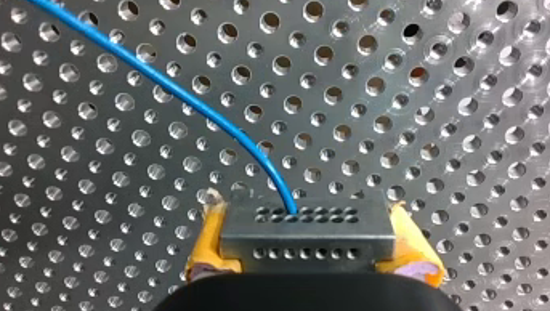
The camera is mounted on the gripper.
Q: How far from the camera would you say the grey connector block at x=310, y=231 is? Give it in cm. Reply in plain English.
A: In camera coordinates, the grey connector block at x=310, y=231 has a depth of 10.8 cm.
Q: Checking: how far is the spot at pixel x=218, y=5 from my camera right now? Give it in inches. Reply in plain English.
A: The spot at pixel x=218, y=5 has a depth from the camera of 8.5 in.
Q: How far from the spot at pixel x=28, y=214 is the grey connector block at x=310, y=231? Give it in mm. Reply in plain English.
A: The actual distance between the grey connector block at x=310, y=231 and the spot at pixel x=28, y=214 is close to 227 mm.
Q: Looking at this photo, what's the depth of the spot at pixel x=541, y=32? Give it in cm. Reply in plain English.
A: In this image, the depth of the spot at pixel x=541, y=32 is roughly 20.8 cm.
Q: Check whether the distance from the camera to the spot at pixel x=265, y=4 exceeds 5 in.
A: yes
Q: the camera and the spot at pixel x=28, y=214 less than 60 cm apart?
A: yes
